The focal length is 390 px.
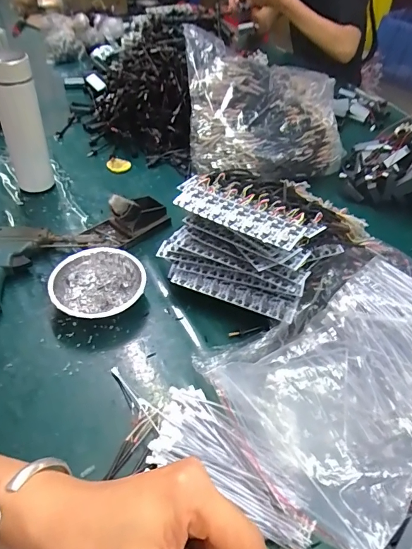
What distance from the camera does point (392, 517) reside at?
325mm

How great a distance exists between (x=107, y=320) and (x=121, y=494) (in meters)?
0.354

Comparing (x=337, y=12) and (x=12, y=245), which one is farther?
(x=337, y=12)

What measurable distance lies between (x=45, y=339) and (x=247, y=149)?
1.581 feet

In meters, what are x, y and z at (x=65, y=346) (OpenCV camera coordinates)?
(-0.184, 0.094, 0.515)

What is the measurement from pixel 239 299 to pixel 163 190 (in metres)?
0.343

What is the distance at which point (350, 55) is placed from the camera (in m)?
1.069

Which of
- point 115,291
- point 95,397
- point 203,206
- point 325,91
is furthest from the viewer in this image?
point 325,91

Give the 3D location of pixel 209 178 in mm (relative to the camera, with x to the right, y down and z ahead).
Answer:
(5, -134, 548)

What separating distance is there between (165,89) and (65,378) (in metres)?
0.595

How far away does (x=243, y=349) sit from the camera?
1.622 ft

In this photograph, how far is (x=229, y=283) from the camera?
0.552 metres

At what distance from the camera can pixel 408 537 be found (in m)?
0.366

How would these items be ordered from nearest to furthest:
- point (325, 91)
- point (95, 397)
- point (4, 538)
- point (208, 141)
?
point (4, 538)
point (95, 397)
point (208, 141)
point (325, 91)

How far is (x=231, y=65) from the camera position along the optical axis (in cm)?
75.2

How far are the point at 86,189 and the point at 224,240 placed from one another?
365mm

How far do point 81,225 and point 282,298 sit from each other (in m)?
0.372

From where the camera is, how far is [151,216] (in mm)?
665

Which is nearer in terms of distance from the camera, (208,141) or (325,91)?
(208,141)

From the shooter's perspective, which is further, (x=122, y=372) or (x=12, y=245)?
(x=12, y=245)

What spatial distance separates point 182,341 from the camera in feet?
1.766

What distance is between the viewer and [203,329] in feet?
1.849

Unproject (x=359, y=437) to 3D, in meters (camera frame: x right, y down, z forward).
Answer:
(0.171, 0.181, 0.438)
